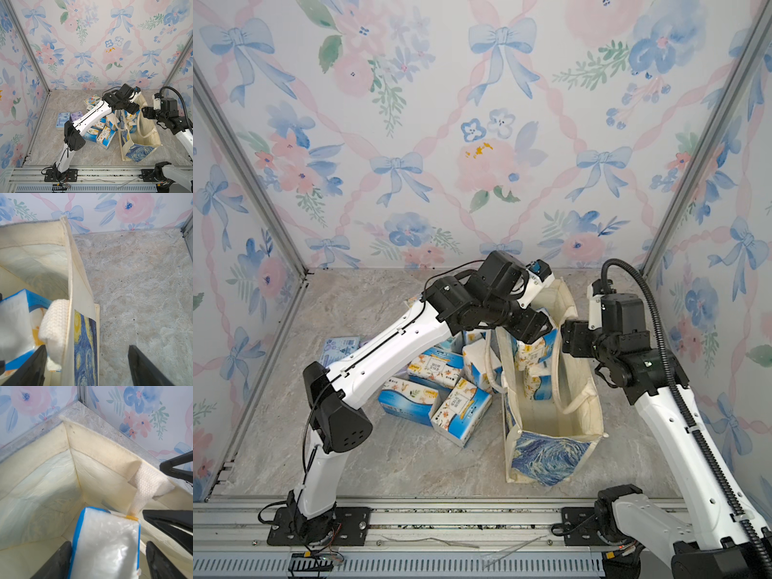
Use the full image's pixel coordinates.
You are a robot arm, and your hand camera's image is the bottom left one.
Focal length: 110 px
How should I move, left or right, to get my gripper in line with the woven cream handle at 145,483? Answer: Right.
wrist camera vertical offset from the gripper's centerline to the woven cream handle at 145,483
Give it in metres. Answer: Up by 0.041 m.
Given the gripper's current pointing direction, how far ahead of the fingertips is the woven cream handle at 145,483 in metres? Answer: ~0.033 m.
